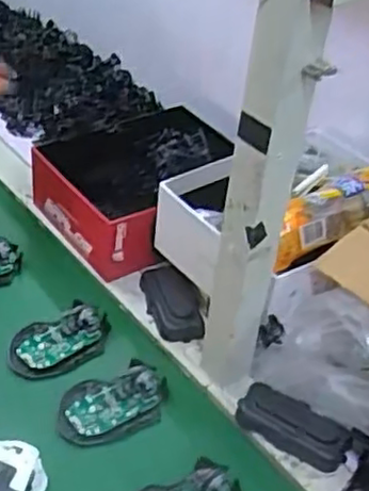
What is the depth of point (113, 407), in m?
0.71
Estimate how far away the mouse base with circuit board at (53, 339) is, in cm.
78.1
